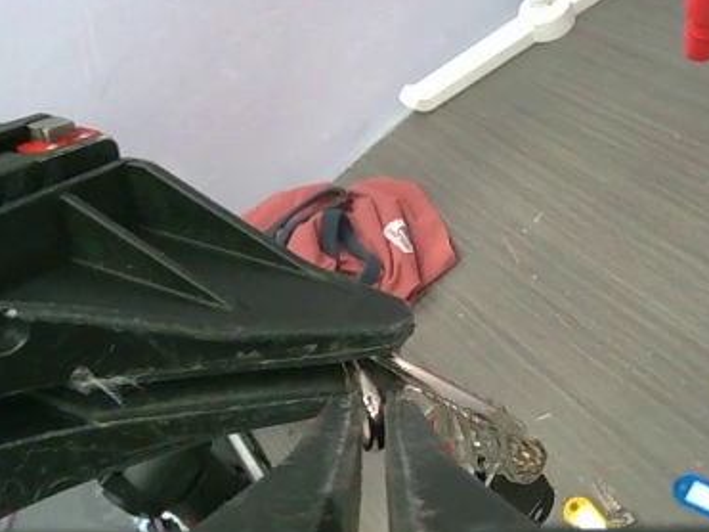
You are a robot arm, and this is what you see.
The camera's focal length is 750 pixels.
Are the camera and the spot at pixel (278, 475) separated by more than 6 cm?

Yes.

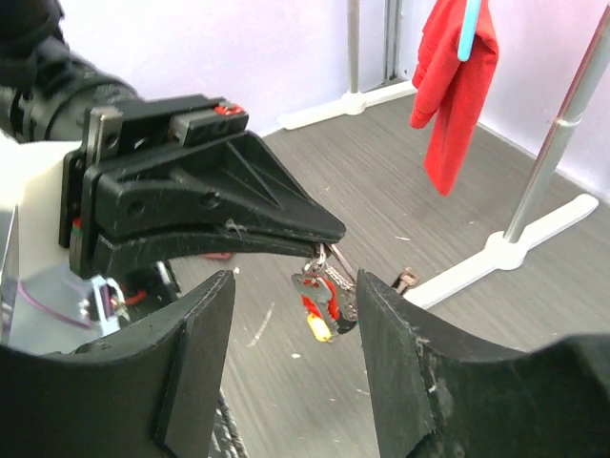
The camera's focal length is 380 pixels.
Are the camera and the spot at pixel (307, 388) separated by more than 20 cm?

Yes.

